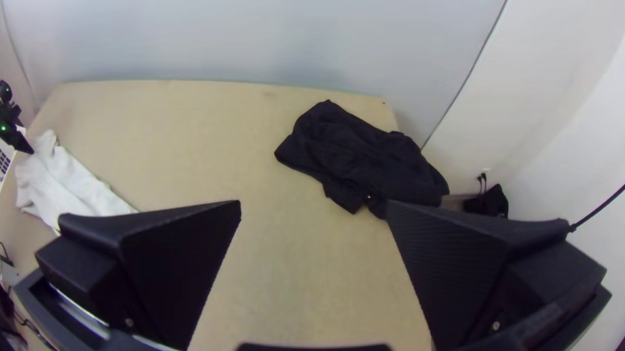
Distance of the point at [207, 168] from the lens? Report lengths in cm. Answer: The camera is separated from the point at [207, 168] by 43.3 cm.
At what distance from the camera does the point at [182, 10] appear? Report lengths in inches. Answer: Measured from the camera, the point at [182, 10] is 16.7 in away.
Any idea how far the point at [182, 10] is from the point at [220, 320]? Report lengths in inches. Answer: From the point at [182, 10] to the point at [220, 320] it is 25.6 in.
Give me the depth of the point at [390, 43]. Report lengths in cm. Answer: The point at [390, 43] lies at roughly 53.6 cm from the camera.
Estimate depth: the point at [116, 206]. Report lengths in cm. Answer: The depth of the point at [116, 206] is 35.5 cm.
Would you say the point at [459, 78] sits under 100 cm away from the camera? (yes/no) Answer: Yes
